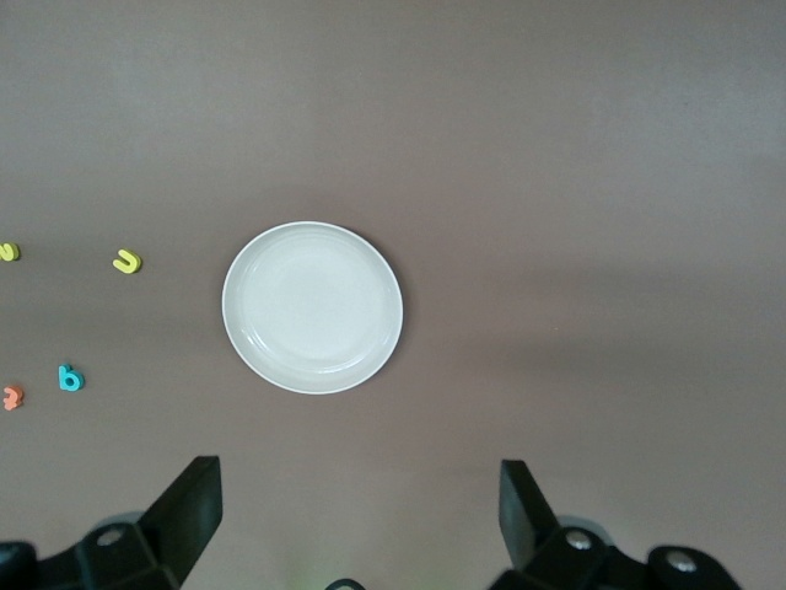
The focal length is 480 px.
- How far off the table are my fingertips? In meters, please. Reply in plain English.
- The tips are 0.38 m up.
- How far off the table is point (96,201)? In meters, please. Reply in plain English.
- Its height is 0.00 m.
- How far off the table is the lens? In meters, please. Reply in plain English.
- It's 0.52 m up.
